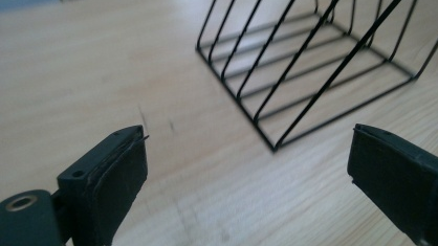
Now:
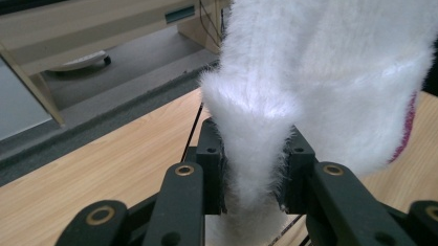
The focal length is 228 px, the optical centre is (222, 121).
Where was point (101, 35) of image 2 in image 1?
out of view
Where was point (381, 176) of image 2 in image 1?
out of view
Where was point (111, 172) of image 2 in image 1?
[138, 13]
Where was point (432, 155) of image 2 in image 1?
out of view
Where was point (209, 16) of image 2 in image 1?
out of view
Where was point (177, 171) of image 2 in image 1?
on the gripper
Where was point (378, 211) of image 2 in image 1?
on the gripper
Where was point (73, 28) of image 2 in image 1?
out of view
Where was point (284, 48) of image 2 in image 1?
out of view
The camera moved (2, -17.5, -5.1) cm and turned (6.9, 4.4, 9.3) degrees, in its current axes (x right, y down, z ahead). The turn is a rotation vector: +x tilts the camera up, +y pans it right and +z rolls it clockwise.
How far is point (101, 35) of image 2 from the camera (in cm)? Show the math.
Match in image 1: out of view, so can't triangulate
Depth by eye ≈ 118.0 cm
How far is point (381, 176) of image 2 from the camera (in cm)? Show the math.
Match in image 1: out of view, so can't triangulate
Depth by eye ≈ 35.4 cm
